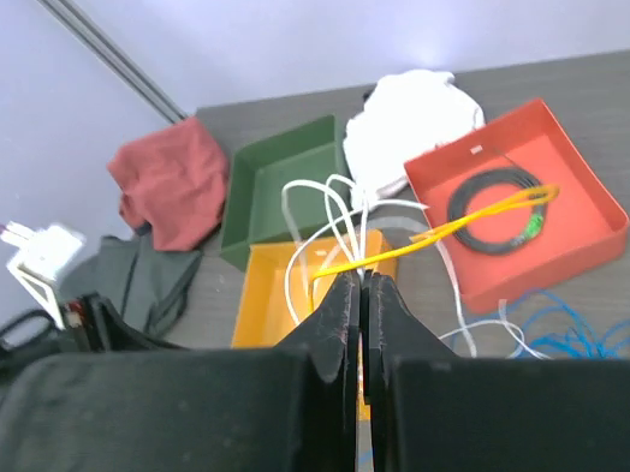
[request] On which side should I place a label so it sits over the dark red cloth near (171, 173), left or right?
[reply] Left
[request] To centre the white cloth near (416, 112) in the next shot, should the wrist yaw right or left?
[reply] Right
